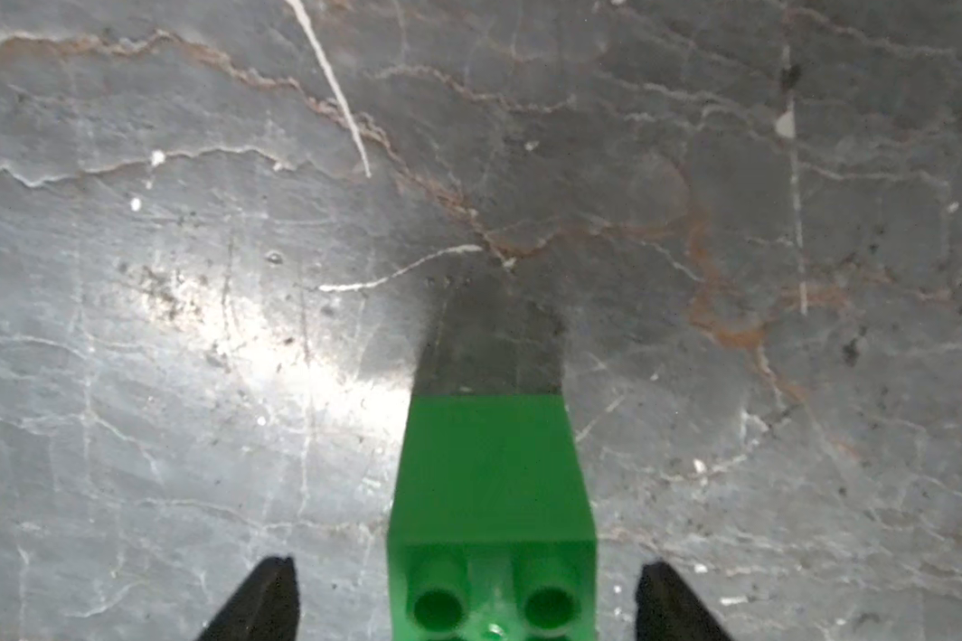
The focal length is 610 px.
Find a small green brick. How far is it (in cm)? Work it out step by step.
Location: (491, 537)
Edge pixels: (388, 558), (596, 558)
Apparent size = 596 − 388 = 208 px
True size ≈ 3.1 cm
Depth = focal length × true size ÷ apparent size = 610 × 3.1 ÷ 208 = 9.1 cm
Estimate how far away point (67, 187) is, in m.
0.114
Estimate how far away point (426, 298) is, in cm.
12.0
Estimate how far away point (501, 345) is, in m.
0.123
